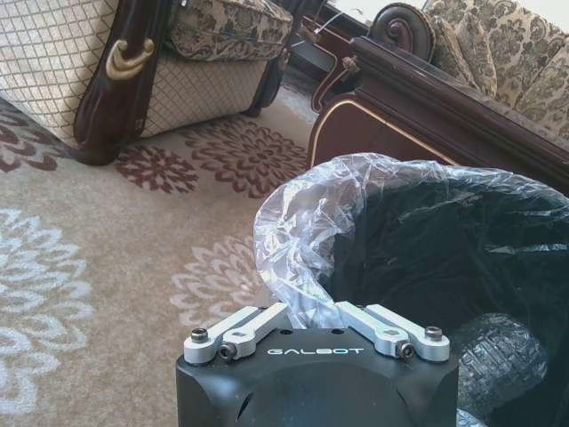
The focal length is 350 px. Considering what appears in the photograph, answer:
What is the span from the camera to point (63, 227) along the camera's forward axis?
66.0cm

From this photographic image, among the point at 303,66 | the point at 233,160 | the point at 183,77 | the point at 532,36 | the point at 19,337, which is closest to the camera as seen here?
the point at 19,337

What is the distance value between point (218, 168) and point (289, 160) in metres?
0.355

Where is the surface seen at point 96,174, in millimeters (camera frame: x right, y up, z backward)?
(-442, 102, -813)

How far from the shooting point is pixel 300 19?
1276 millimetres

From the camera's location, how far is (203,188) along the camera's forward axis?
0.957 meters

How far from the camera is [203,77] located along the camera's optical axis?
3.296 feet

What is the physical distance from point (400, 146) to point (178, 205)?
0.528 m

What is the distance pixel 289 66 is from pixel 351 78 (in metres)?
0.930

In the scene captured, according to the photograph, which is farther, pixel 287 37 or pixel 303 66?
pixel 303 66

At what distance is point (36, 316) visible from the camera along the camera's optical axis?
0.517 m

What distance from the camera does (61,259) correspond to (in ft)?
1.993

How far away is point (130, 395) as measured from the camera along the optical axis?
48.9cm

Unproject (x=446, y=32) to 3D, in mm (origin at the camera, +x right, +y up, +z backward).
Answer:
(756, 875, -1633)

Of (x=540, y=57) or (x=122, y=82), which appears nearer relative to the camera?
(x=122, y=82)

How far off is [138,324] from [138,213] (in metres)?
0.284

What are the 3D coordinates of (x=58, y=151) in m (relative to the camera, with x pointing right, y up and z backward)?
(-0.535, 0.157, -0.816)

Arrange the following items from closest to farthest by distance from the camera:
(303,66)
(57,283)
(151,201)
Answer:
(57,283) → (151,201) → (303,66)

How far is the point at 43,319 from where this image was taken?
0.517 m

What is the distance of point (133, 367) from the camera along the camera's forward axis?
521mm

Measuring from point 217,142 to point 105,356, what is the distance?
82.3cm

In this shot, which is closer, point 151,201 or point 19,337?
point 19,337

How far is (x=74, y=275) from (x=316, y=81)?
2.418 metres
